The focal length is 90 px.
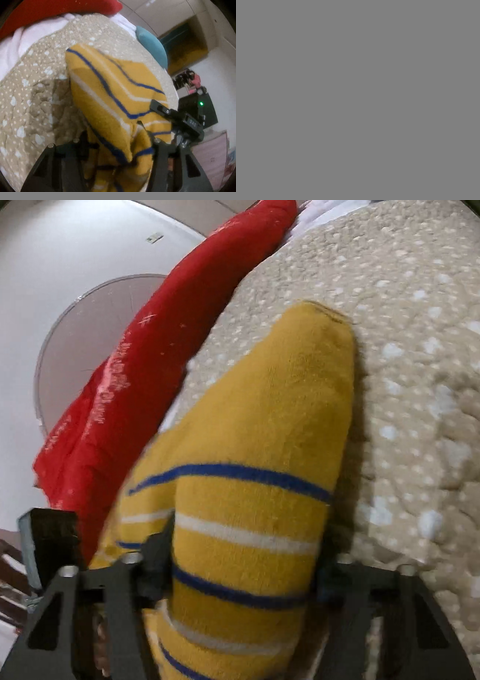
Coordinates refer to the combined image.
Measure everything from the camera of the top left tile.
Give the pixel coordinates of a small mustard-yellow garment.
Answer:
(111, 94)

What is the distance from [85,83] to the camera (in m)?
0.078

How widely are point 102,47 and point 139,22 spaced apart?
2.019m

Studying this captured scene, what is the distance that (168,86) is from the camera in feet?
1.926

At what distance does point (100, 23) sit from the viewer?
26.9cm

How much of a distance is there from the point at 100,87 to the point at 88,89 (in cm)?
1.3

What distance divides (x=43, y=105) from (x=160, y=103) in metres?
0.177

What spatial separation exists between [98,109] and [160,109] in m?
0.112

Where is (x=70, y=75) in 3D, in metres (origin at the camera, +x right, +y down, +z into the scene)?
(-0.045, -0.022, 0.078)

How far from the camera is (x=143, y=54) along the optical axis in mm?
447

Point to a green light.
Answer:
[201, 103]

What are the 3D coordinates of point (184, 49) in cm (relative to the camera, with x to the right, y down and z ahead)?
(229.0, -166.3, 211.9)

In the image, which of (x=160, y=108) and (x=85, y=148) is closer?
(x=85, y=148)

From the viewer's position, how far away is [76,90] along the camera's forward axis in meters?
0.078

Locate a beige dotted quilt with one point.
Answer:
(36, 91)

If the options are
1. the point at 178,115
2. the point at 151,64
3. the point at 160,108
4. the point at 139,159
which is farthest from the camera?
the point at 151,64

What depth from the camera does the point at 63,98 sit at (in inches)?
4.17

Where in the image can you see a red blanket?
[58,11]

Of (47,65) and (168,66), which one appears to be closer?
(47,65)

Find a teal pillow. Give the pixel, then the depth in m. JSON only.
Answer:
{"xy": [152, 44], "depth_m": 0.609}

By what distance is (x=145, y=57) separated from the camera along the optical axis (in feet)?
1.512

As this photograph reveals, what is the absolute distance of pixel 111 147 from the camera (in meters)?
0.072
